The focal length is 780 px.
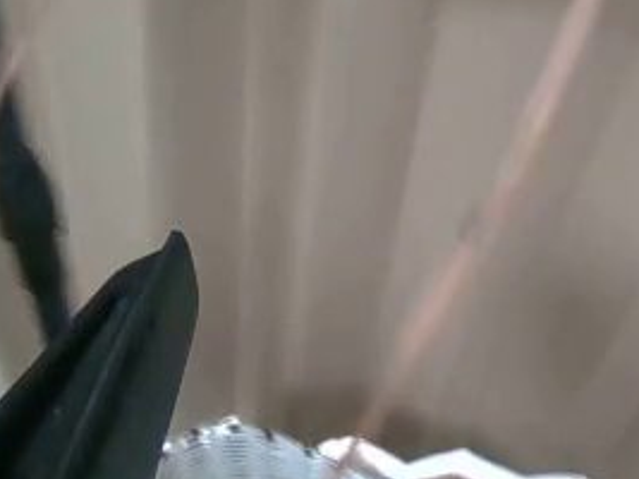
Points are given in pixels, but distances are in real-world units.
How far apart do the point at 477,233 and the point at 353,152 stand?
181 millimetres

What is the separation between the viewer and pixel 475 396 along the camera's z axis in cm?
112.6

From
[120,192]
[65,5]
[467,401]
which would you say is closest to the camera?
[65,5]

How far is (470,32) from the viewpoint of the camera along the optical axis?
67.8cm

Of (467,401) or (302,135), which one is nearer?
(302,135)

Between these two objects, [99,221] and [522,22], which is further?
[99,221]

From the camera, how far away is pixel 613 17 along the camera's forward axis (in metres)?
0.660

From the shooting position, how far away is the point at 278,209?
847 mm

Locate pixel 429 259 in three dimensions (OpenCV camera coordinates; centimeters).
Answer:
(12.9, 2.3, 90.1)

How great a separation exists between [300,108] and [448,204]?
0.199 m

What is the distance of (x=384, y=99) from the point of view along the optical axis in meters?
0.735

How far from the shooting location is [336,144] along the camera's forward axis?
2.557ft

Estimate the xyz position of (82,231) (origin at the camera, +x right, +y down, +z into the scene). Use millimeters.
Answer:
(-247, -7, 873)

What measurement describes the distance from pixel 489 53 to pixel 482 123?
8.0 centimetres

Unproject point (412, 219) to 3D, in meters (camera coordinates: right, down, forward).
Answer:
(0.104, -0.022, 0.856)

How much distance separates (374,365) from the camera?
1.069m

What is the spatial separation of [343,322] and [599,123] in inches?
16.22

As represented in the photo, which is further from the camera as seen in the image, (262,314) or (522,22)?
(262,314)

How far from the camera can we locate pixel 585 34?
26.57 inches

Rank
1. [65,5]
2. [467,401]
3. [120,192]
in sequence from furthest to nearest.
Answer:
[467,401]
[120,192]
[65,5]

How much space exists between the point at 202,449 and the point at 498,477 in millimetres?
611

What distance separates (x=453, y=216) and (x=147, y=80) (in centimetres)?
34.3

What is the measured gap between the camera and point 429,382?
3.565ft
